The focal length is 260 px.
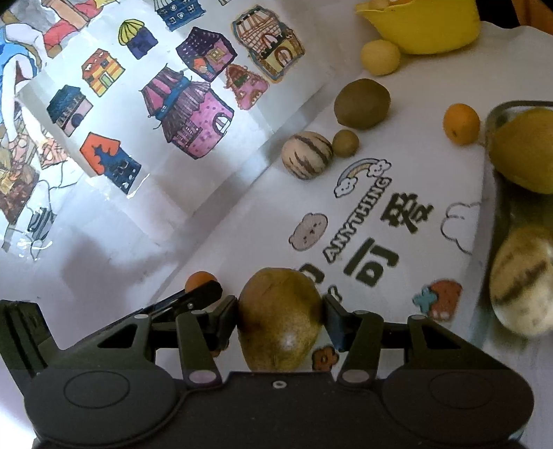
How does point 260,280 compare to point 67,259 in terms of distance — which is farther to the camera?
point 67,259

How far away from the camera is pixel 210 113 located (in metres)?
0.279

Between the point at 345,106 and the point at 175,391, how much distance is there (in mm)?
280

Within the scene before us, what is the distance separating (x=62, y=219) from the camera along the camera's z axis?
0.761 ft

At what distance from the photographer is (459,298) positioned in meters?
0.117

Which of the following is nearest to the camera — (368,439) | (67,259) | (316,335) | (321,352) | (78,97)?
(368,439)

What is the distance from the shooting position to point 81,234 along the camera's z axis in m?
0.250

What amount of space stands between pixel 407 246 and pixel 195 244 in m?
0.255

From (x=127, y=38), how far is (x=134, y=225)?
224 mm

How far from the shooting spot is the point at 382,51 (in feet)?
0.944

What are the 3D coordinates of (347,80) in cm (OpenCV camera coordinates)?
(11.1, -23.0, 35.7)

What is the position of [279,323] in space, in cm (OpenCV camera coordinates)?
(0.1, 4.5, 11.2)

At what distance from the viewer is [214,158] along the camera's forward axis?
0.977ft

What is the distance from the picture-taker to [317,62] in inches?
12.65

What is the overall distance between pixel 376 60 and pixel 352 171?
8.07 inches

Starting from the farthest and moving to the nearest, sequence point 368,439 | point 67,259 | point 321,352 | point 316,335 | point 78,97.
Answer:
1. point 67,259
2. point 78,97
3. point 321,352
4. point 316,335
5. point 368,439

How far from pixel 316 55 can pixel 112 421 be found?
0.412 m

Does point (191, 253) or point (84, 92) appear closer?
point (84, 92)

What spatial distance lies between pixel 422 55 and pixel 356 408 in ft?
1.440

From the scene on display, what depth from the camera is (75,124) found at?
0.204 meters

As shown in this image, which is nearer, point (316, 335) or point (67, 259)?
point (316, 335)

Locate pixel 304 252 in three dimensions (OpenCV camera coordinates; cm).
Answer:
(2.4, 2.4, 21.6)

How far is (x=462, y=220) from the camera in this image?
0.142 metres
